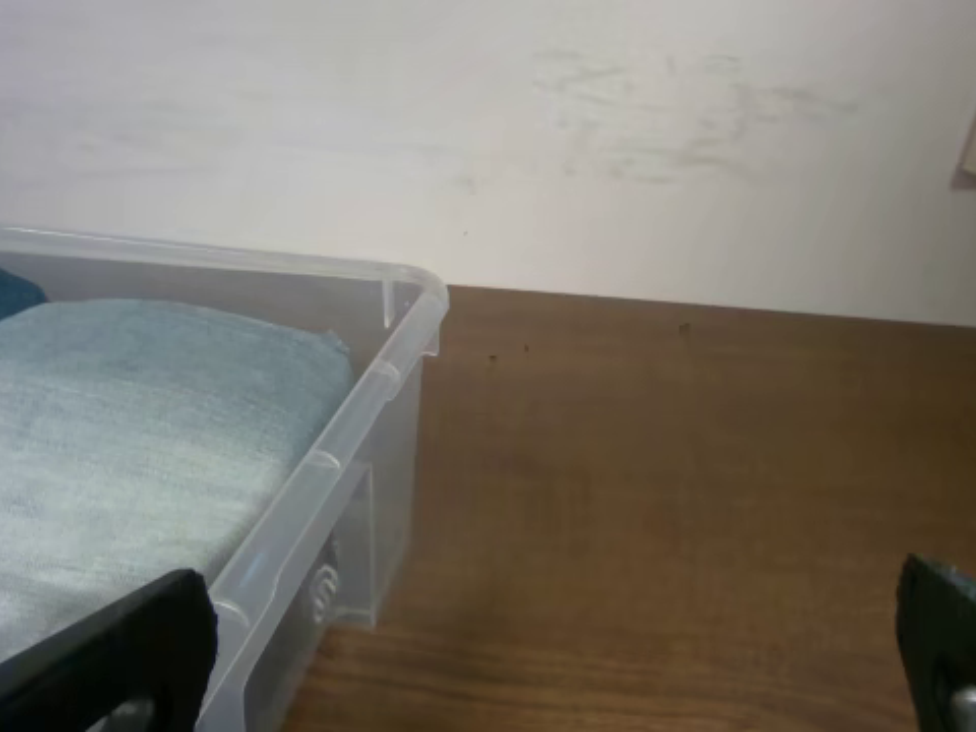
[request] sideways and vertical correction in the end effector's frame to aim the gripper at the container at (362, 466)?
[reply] Move 5.3 centimetres left and 4.5 centimetres down.
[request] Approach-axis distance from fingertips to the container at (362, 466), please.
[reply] 10.5 centimetres forward.
